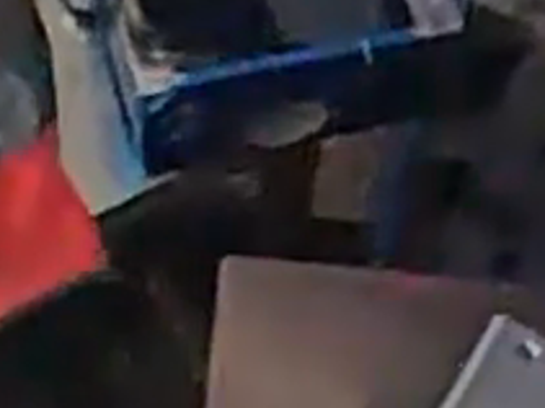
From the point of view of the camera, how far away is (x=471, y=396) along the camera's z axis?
593 millimetres

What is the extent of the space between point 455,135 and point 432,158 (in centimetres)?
2.2

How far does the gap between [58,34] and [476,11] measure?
196 millimetres

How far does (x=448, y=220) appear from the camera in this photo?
915 millimetres

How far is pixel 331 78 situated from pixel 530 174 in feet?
0.517

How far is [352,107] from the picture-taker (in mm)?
796

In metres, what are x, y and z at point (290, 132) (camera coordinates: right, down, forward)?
(0.008, -0.033, 0.802)

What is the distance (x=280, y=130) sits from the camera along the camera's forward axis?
796 mm

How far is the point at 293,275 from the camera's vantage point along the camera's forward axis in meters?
0.682

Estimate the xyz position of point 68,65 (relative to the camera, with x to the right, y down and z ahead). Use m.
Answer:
(-0.095, -0.065, 0.790)

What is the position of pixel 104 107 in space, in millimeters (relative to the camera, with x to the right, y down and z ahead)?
(-78, -45, 782)

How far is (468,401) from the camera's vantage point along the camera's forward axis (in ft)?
1.943

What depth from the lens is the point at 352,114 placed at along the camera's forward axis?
801mm

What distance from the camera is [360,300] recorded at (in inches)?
26.49

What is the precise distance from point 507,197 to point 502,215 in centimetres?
1.7

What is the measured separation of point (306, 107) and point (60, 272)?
13.7 centimetres

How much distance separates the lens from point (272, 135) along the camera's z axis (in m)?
0.798
